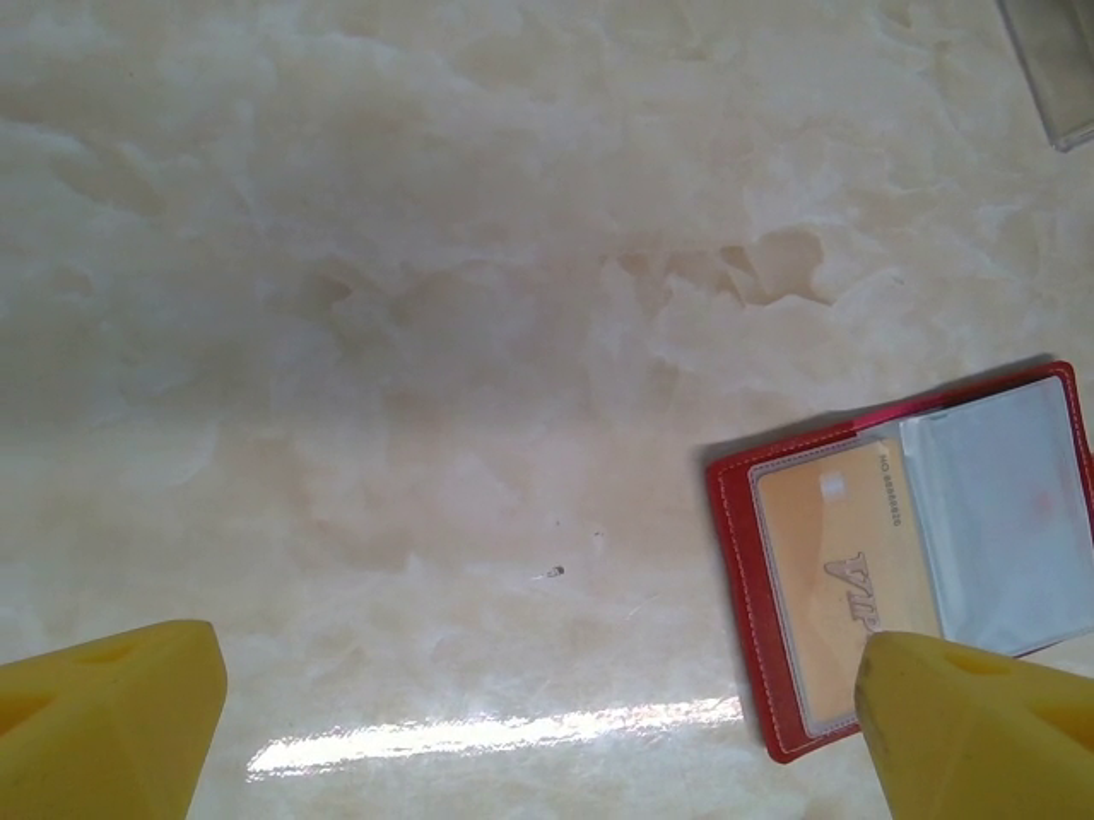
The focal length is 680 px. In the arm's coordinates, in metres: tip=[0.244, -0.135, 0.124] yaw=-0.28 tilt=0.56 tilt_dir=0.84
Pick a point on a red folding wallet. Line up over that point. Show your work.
Red folding wallet: pixel (915, 556)
Spot straight below the gripper: (439, 546)
Offset right in the picture: about 0.162 m
Offset up in the picture: about -0.007 m
Picture right, in the arm's axes = (cos(yaw), sin(yaw)) = (cos(-0.28), sin(-0.28)) = (0.961, -0.276)
Picture up, in the arm's axes = (-sin(yaw), cos(yaw)) = (0.276, 0.961)
Move = offset right * picture right + offset up * picture up = 0.162 * (0.961, -0.276) + (-0.007) * (0.276, 0.961) = (0.154, -0.051) m
Target = tip + move = (0.244, -0.135) + (0.154, -0.051) = (0.398, -0.186) m
Length of the move = sqrt(0.154^2 + (-0.051)^2) = 0.162 m
Lined up before moving (within 0.02 m)? 0.162 >= 0.02, so no
